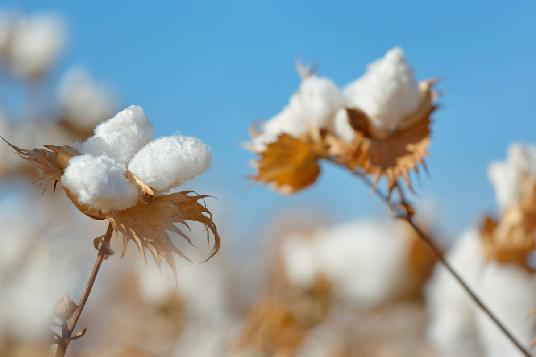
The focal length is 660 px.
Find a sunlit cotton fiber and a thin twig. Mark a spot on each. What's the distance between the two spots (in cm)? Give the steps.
Sunlit cotton fiber: pixel (385, 91), depth: about 38.7 cm
Thin twig: pixel (445, 263), depth: about 36.2 cm
Difference in the image plane: about 10.2 cm
Depth difference = 38.7 - 36.2 = 2.5 cm
Straight-line distance = sqrt(difference in the image plane^2 + depth difference^2) = sqrt(10.2^2 + 2.5^2) = 10.5 cm
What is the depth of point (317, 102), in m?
0.412
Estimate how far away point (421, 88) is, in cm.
40.3
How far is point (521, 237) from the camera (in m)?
0.466
